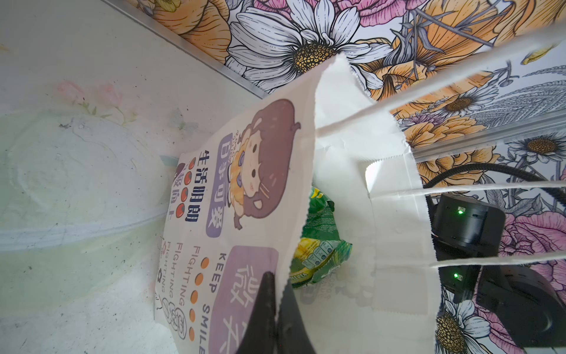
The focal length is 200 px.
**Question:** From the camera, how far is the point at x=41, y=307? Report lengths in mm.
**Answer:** 191 millimetres.

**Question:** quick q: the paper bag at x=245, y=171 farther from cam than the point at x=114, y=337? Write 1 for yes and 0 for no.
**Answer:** 0

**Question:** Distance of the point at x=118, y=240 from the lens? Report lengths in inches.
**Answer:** 9 inches.

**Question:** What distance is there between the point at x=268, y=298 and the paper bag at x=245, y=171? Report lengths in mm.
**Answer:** 78 millimetres.

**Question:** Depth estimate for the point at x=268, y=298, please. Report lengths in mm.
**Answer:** 75 millimetres.

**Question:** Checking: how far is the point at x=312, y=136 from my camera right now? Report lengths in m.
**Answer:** 0.09 metres.

